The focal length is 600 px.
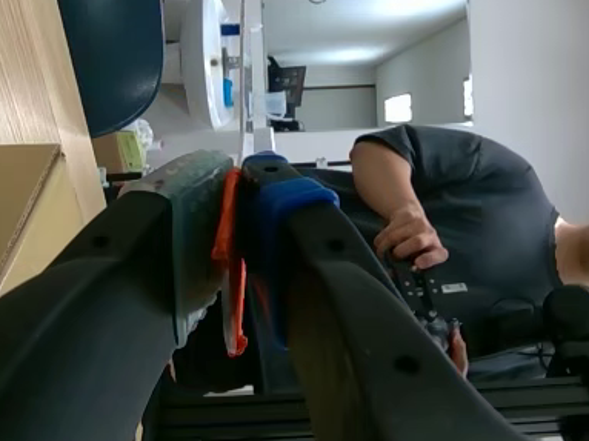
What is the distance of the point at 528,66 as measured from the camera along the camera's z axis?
2.652m

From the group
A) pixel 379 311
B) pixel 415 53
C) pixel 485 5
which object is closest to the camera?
pixel 379 311

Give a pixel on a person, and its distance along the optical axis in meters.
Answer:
(485, 225), 1.098 meters

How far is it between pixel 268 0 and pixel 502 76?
1.117m

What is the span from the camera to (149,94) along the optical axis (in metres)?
0.630

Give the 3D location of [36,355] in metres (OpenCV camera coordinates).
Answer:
(-0.029, 0.015, 0.068)

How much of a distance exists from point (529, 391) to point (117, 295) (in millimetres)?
932

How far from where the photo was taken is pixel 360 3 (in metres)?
2.700

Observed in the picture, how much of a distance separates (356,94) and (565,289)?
2.280 meters

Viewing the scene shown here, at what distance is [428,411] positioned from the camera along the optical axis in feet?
0.206

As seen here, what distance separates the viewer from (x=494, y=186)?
112.2 cm

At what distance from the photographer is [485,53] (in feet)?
8.707

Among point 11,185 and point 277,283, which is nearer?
point 277,283

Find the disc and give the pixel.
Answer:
(243, 56)

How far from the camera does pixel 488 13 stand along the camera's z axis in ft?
8.610

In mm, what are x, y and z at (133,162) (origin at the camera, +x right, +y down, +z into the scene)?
(-558, -203, 2069)

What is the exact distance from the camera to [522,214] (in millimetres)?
1115

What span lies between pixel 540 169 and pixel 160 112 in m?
1.718

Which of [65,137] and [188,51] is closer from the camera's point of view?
[65,137]
